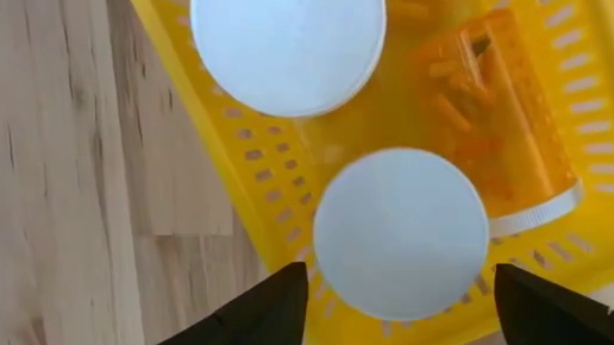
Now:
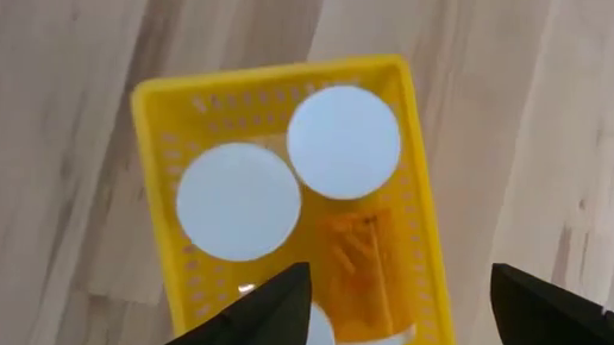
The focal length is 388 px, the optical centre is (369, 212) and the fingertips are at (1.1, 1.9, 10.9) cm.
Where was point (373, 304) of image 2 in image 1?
[509, 165]
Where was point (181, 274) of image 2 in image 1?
[244, 174]
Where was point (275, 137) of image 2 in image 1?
out of view
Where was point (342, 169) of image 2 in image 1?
out of view
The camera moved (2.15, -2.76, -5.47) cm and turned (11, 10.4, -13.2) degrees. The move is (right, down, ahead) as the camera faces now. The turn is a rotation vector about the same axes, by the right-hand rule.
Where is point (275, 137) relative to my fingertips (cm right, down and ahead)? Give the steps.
Same point in image 1: out of view, so can't triangulate
Depth by eye ≈ 20.3 cm
Right of the camera = (x − centre x) × depth ÷ focal length = (275 − 369) × 20.3 ÷ 388 = -4.9 cm
Down from the camera = (y − centre y) × depth ÷ focal length = (137 − 212) × 20.3 ÷ 388 = -3.9 cm
Offset = (right, down, depth) − fingertips = (-4.9, -3.9, 20.3) − (1.1, 1.9, 10.9) = (-6.0, -5.8, 9.4) cm
Is that point where the fingertips would close? no
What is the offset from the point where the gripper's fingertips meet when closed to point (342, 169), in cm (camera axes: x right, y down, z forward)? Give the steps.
Same point in image 1: out of view, so can't triangulate
Depth by eye ≈ 15.1 cm
Right of the camera = (x − centre x) × depth ÷ focal length = (342 − 369) × 15.1 ÷ 388 = -1.1 cm
Down from the camera = (y − centre y) × depth ÷ focal length = (169 − 212) × 15.1 ÷ 388 = -1.7 cm
Offset = (right, down, depth) − fingertips = (-1.1, -1.7, 15.1) − (1.1, 1.9, 10.9) = (-2.2, -3.6, 4.2) cm
Is that point where the fingertips would close? no
